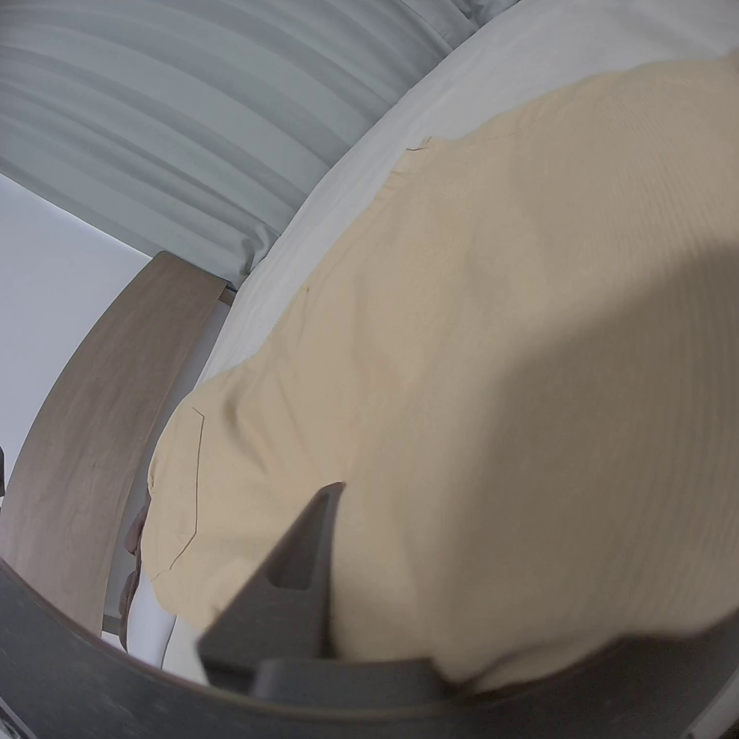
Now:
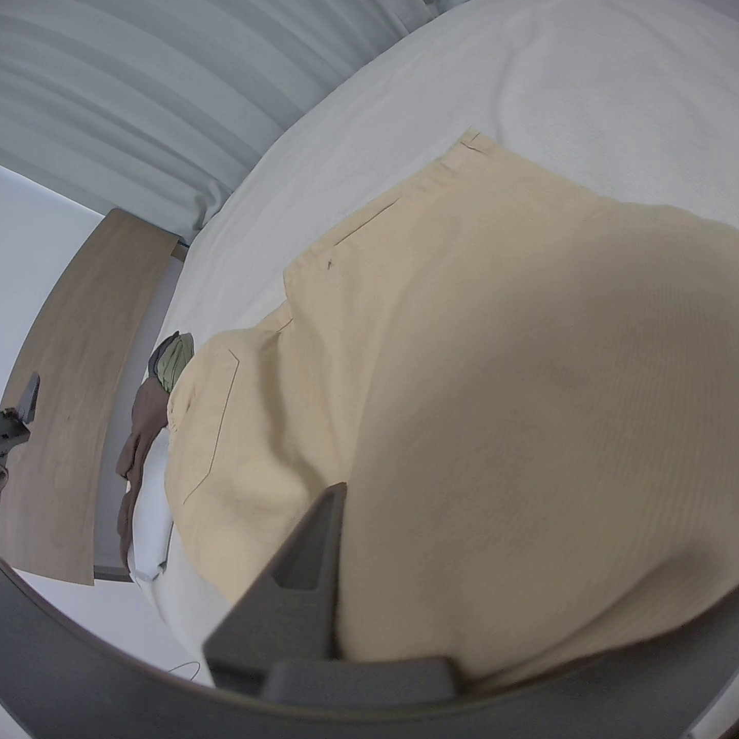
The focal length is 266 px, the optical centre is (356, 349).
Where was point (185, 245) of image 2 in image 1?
[233, 289]
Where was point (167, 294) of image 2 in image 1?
[211, 341]
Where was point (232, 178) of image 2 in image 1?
[280, 221]
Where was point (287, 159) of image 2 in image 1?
[331, 191]
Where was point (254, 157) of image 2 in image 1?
[301, 198]
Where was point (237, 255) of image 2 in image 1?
[266, 308]
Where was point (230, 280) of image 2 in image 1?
[254, 342]
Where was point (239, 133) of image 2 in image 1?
[284, 172]
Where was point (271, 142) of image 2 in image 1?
[318, 180]
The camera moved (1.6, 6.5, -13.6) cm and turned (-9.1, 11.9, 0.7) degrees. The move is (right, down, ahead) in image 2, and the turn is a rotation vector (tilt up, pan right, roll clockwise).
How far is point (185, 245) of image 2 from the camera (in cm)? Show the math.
In image 1: (233, 289)
Lens distortion: too large to triangulate
Depth ≈ 119.1 cm
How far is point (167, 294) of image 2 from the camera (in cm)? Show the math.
In image 1: (211, 341)
Lens distortion: too large to triangulate
Depth ≈ 103.8 cm
